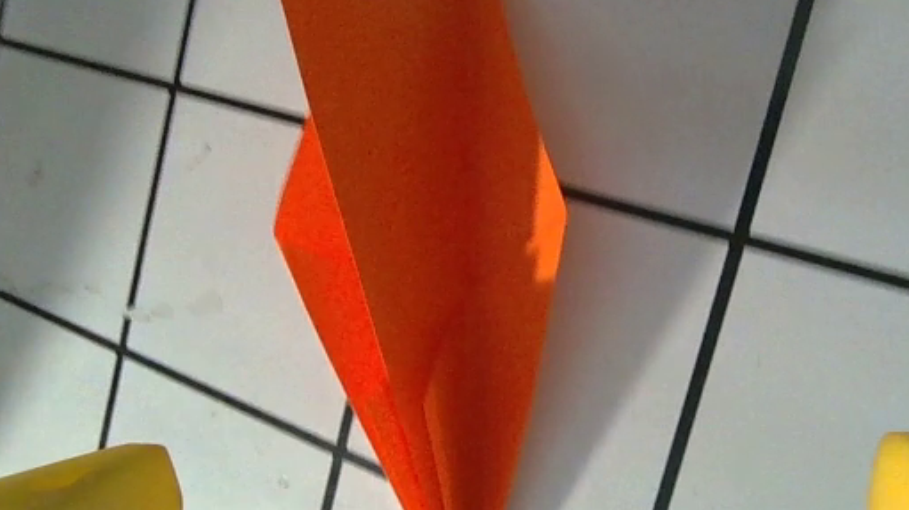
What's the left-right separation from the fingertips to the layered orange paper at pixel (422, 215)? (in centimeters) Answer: left by 2.3
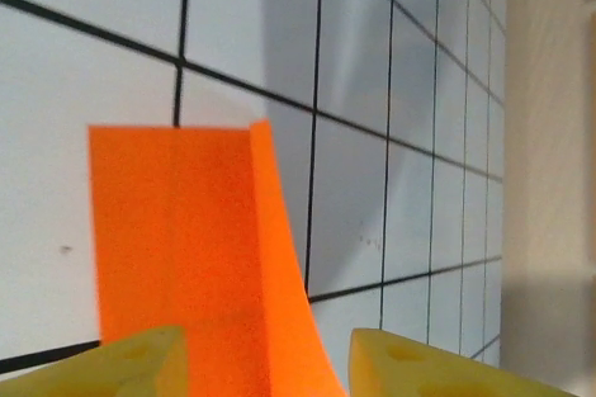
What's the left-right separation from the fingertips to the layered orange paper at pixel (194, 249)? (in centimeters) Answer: left by 2.7
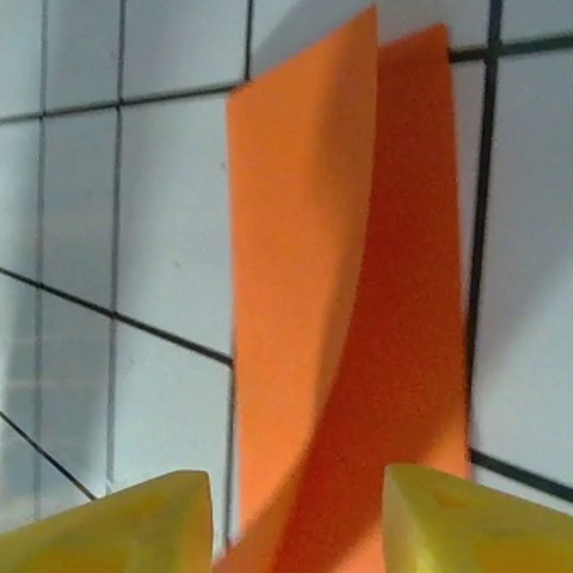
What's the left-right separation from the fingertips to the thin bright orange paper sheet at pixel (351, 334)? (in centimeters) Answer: right by 1.9
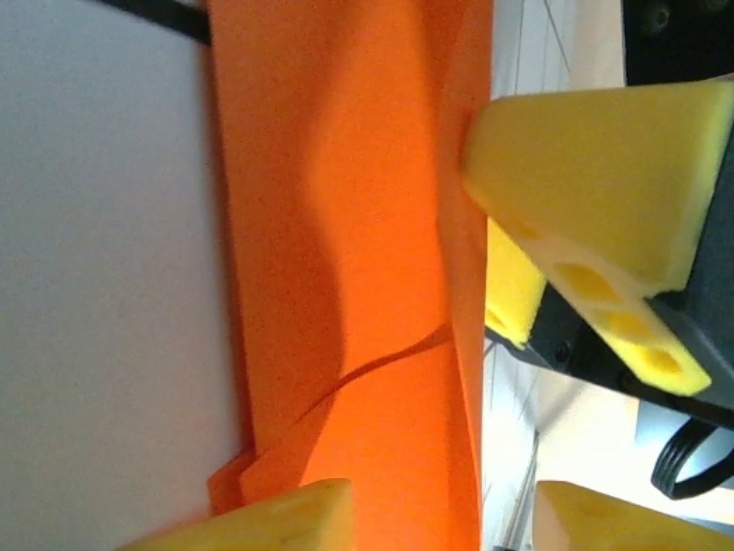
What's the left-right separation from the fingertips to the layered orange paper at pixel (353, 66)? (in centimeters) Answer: left by 1.6
